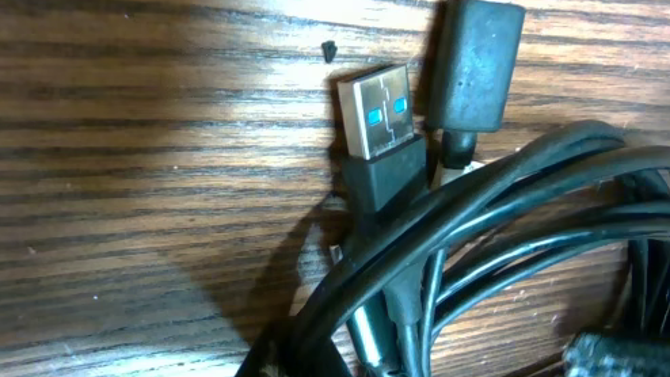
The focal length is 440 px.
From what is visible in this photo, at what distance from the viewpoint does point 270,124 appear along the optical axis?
0.073 m

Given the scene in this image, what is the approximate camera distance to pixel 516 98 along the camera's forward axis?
0.297ft

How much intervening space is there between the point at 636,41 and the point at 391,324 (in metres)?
0.078

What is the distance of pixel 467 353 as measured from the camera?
0.126 meters

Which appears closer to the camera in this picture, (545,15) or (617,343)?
(545,15)

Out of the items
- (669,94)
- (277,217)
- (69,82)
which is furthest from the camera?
(669,94)

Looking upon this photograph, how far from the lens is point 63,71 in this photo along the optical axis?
57 millimetres

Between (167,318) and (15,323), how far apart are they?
25mm

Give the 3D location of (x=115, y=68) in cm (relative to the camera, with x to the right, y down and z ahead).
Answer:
(-3.1, -1.7, 6.0)

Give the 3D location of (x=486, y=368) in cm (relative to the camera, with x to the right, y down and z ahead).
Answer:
(4.4, 5.3, 13.3)

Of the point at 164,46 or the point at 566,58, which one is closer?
the point at 164,46

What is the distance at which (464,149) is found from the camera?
8.3cm

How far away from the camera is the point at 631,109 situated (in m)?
0.105

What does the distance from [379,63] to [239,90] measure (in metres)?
0.024

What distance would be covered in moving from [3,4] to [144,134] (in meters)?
0.024

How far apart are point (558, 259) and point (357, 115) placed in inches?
2.58

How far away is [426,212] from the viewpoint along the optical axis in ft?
0.253

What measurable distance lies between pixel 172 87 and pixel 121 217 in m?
0.023

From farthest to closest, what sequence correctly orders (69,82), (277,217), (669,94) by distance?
(669,94)
(277,217)
(69,82)

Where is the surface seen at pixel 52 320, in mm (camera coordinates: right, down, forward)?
(-49, 23, 73)

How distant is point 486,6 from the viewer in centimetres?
7.3

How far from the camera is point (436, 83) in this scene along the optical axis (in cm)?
7.9

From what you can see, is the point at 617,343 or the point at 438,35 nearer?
the point at 438,35
